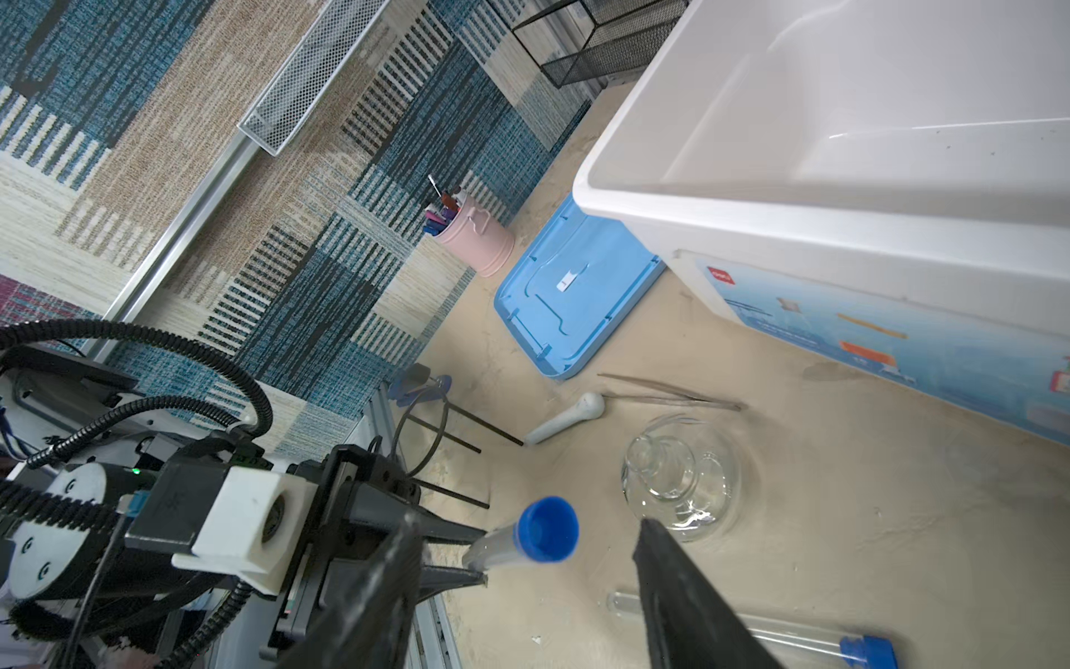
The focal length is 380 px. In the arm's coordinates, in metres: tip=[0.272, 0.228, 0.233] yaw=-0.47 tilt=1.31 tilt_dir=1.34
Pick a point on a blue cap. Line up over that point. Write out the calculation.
Blue cap: at (548, 526)
Where the gripper would land: (550, 554)
Gap right in the picture ≈ 0.000 m
Gap up in the picture ≈ 0.007 m
Picture right, in the arm's axes = (cos(yaw), sin(yaw)) = (cos(-0.47), sin(-0.47)) = (0.892, -0.453)
Picture up, in the arm's axes = (-sin(yaw), cos(yaw)) = (0.453, 0.892)
Move = gap right × picture right + gap up × picture up = 0.000 × (0.892, -0.453) + 0.007 × (0.453, 0.892) = (0.003, 0.006) m
Target = tip + move = (0.272, 0.228) + (0.003, 0.006) = (0.275, 0.234) m
Distance to move = √(0.003² + 0.006²) = 0.007 m
Lined up to begin with (within 0.02 m)? 0.007 < 0.02, so yes
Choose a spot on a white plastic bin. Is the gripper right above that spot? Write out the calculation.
White plastic bin: at (830, 154)
Where the gripper would land: (550, 554)
Gap right in the picture ≈ 0.175 m
Gap up in the picture ≈ 0.295 m
Picture right, in the arm's axes = (cos(yaw), sin(yaw)) = (cos(-0.47), sin(-0.47)) = (0.892, -0.453)
Picture up, in the arm's axes = (-sin(yaw), cos(yaw)) = (0.453, 0.892)
Move = gap right × picture right + gap up × picture up = 0.175 × (0.892, -0.453) + 0.295 × (0.453, 0.892) = (0.290, 0.184) m
Target = tip + move = (0.272, 0.228) + (0.290, 0.184) = (0.562, 0.412) m
Distance to move = √(0.290² + 0.184²) = 0.343 m
Lined up (within 0.02 m)? 0.343 ≥ 0.02, so no
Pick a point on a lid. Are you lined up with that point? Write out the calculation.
Lid: at (585, 272)
Where the gripper would land: (550, 554)
Gap right in the picture ≈ -0.077 m, after correcting for the viewing angle (in raw pixels, the point is right of the landing spot)
Gap up in the picture ≈ 0.356 m
Picture right, in the arm's axes = (cos(yaw), sin(yaw)) = (cos(-0.47), sin(-0.47)) = (0.892, -0.453)
Picture up, in the arm's axes = (-sin(yaw), cos(yaw)) = (0.453, 0.892)
Move = gap right × picture right + gap up × picture up = -0.077 × (0.892, -0.453) + 0.356 × (0.453, 0.892) = (0.093, 0.352) m
Target = tip + move = (0.272, 0.228) + (0.093, 0.352) = (0.365, 0.580) m
Distance to move = √(0.093² + 0.352²) = 0.364 m
Lined up (within 0.02 m)? 0.364 ≥ 0.02, so no
